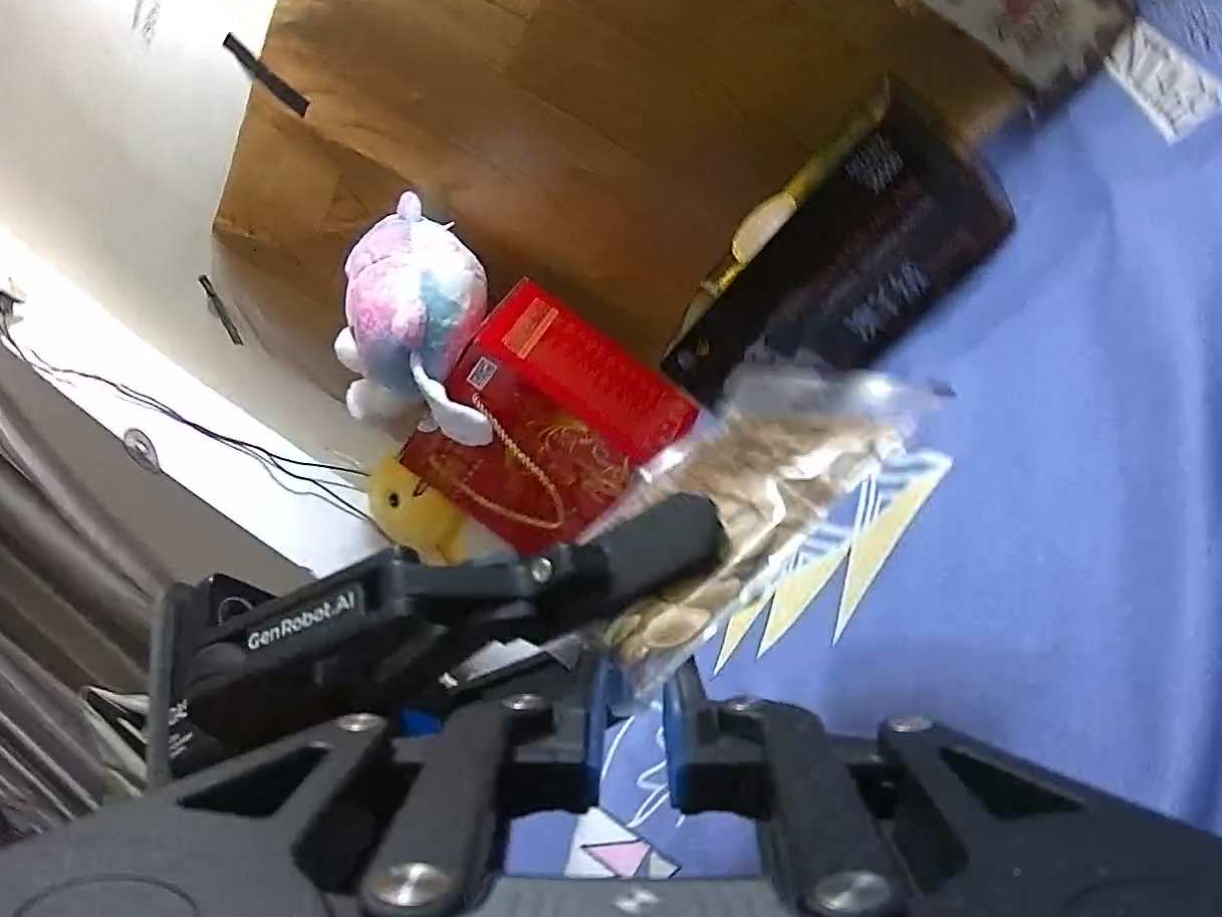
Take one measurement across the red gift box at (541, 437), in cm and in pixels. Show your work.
Real size ≈ 19.0 cm
Endpoints: (481, 521), (611, 341)
Size in pixels = √((611 − 481)² + (521 − 341)²) = 222 px
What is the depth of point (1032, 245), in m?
0.251
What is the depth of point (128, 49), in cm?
53.1
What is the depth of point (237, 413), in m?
0.857
